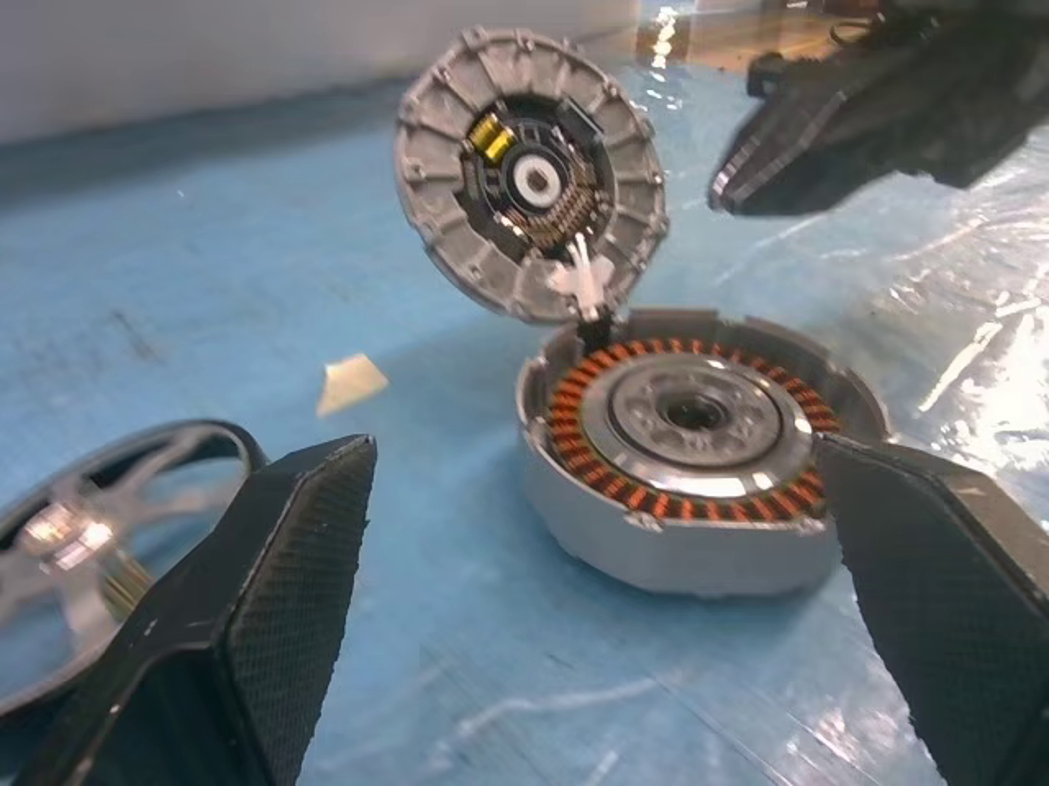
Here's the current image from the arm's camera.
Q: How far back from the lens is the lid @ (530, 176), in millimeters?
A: approximately 190 millimeters
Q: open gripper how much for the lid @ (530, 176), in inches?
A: approximately 3.4 inches
